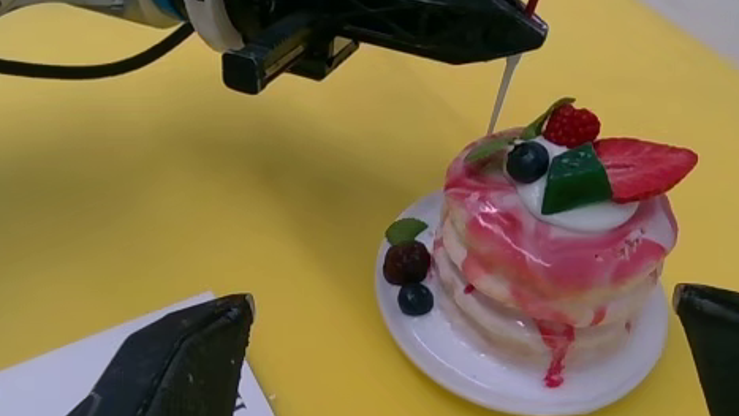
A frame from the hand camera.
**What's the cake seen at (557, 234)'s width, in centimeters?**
8.2 centimeters

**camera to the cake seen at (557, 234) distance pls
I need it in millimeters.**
201 millimeters

